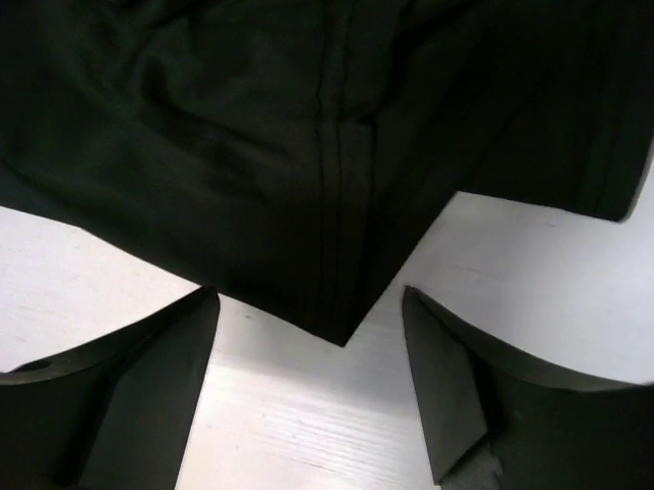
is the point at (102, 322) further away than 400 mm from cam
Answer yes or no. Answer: no
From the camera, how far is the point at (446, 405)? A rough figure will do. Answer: Roughly 95 mm from the viewpoint.
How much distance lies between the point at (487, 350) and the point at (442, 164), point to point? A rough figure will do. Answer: Roughly 61 mm in a straight line.
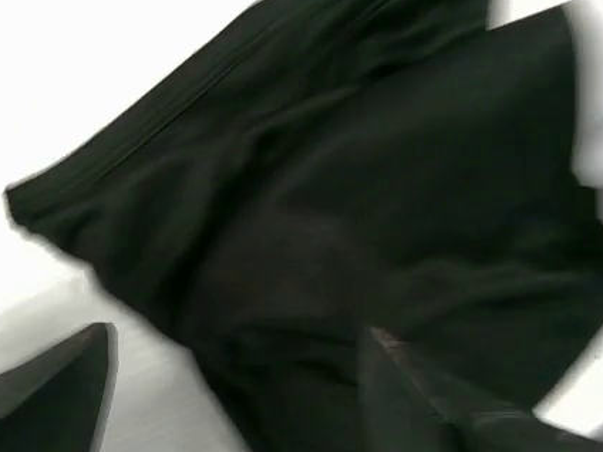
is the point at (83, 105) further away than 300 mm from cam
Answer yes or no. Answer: no
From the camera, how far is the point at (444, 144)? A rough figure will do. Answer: Roughly 249 mm from the viewpoint.
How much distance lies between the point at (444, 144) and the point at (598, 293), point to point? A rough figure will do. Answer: Roughly 129 mm in a straight line.
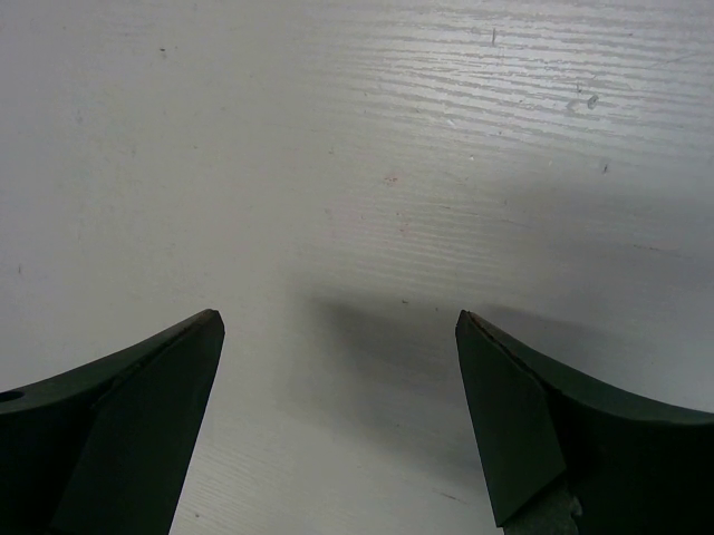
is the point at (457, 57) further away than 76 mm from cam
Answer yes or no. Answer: yes
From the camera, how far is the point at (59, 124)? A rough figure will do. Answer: Roughly 242 mm from the viewpoint.
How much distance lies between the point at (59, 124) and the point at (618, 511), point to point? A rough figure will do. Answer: Roughly 297 mm in a straight line.
